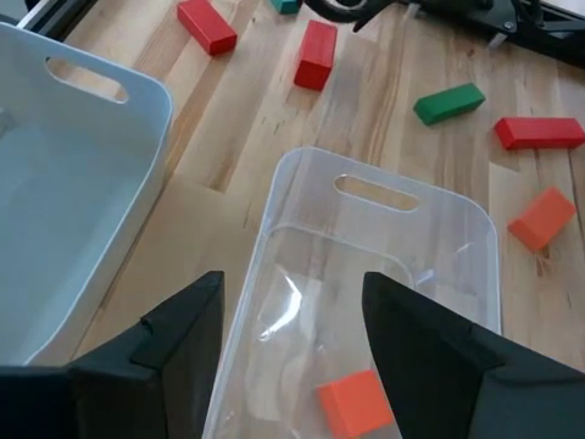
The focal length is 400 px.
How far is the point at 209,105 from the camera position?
0.340 metres

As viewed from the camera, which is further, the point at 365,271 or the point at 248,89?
the point at 248,89

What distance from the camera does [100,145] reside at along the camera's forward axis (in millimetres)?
285

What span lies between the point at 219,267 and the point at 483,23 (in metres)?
0.420

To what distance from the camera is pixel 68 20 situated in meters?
0.336

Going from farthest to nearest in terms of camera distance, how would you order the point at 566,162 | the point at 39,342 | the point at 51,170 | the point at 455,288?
the point at 566,162 > the point at 455,288 > the point at 51,170 > the point at 39,342

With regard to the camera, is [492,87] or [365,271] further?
[492,87]

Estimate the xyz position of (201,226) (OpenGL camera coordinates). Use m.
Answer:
(-0.067, -0.005, -0.287)

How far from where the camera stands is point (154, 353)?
6.1cm

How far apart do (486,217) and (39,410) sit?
25.5cm

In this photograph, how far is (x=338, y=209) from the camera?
1.052ft

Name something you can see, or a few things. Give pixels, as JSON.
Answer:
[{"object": "clear tray", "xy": [408, 244]}]

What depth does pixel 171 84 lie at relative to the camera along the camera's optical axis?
0.340 meters

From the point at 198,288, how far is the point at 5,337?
0.670 ft

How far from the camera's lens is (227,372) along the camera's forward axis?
0.246 metres

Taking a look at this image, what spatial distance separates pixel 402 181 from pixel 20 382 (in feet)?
0.808

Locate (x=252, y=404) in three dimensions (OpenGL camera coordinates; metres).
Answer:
(-0.025, -0.115, -0.242)

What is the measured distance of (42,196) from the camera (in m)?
0.263
